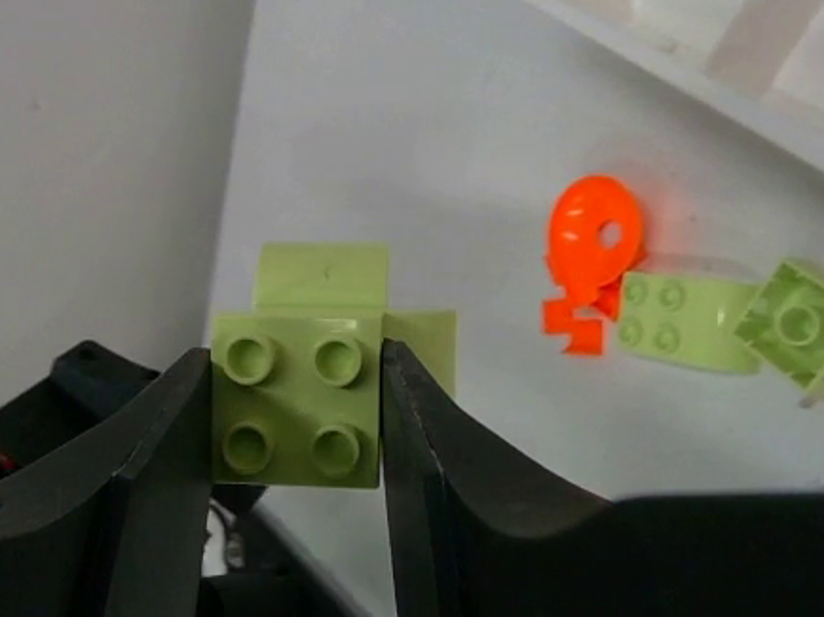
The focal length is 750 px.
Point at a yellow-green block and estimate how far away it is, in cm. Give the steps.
Position in the image: (295, 374)
Opposite edges: (297, 312), (297, 483)
Apparent span = 483 - 312 = 171 px
True span ≈ 3.2 cm
Distance from the camera = focal length × true span / apparent span = 750 × 3.2 / 171 = 14.0 cm
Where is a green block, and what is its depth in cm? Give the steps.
Position in the image: (678, 317)
Opposite edges: (685, 364), (697, 278)
Apparent span = √((697 - 685)² + (364 - 278)²) = 87 px
True span ≈ 3.2 cm
Distance from the camera = focal length × true span / apparent span = 750 × 3.2 / 87 = 27.6 cm
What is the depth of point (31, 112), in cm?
67.6
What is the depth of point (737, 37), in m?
0.24
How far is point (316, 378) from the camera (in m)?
0.14
